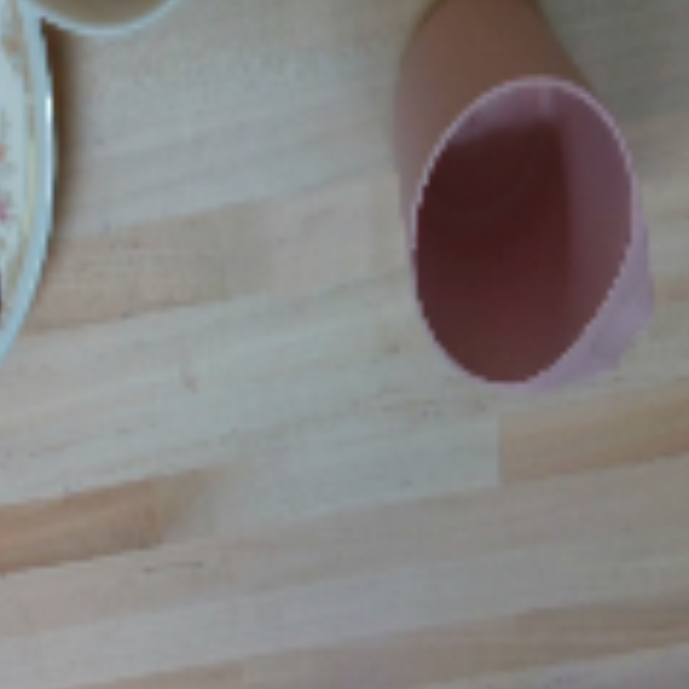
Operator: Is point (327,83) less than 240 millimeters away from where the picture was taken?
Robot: no
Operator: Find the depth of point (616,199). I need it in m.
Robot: 0.258 meters
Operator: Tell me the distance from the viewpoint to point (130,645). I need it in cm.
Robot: 44.7 centimeters
